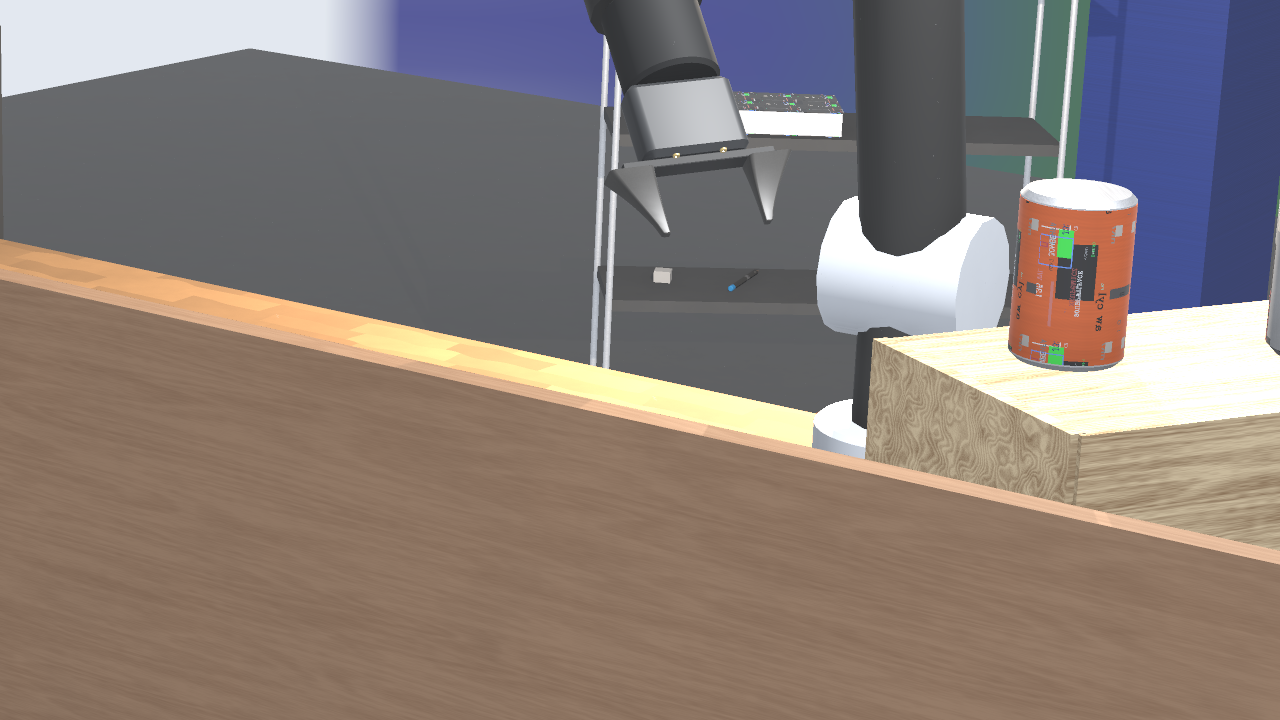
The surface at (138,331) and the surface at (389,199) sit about 4.70 m from each other.
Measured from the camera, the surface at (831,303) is 2.33 m away.
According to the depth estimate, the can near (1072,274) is 1.89 m from the camera.
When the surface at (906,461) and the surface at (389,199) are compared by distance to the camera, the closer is the surface at (906,461).
